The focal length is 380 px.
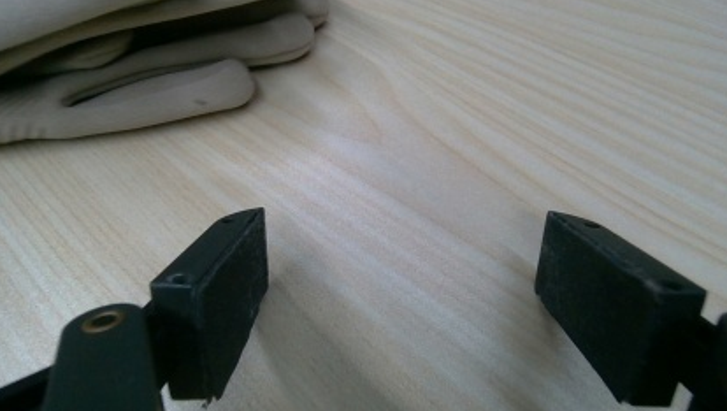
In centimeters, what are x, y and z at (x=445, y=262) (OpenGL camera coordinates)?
(2.4, -1.6, -11.0)

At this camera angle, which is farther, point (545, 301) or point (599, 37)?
point (599, 37)

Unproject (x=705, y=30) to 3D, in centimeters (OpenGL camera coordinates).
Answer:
(14.4, 7.3, -15.9)

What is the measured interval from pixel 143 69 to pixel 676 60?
20.5 cm

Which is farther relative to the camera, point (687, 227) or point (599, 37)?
point (599, 37)

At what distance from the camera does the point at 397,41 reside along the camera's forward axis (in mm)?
155

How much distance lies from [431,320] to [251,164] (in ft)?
0.245

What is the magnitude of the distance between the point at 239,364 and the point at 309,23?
0.409ft

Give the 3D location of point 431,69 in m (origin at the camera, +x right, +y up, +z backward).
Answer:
(0.026, 0.053, -0.148)

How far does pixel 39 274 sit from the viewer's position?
0.108 meters

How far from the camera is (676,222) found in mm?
117

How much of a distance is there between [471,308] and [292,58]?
112 mm

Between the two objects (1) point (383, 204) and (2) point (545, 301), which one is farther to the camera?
(1) point (383, 204)

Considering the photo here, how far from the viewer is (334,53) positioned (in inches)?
5.98

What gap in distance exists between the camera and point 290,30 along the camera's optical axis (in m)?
0.145

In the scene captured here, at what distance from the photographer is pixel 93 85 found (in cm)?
13.2

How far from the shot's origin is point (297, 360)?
9.8 centimetres

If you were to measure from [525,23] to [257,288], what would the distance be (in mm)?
154

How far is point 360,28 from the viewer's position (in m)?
0.159

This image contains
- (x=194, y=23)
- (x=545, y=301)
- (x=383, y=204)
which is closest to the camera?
(x=545, y=301)

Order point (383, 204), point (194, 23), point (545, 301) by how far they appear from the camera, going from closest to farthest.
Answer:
point (545, 301) < point (383, 204) < point (194, 23)

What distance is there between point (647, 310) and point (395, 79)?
0.364 feet

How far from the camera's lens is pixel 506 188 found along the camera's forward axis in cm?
12.2
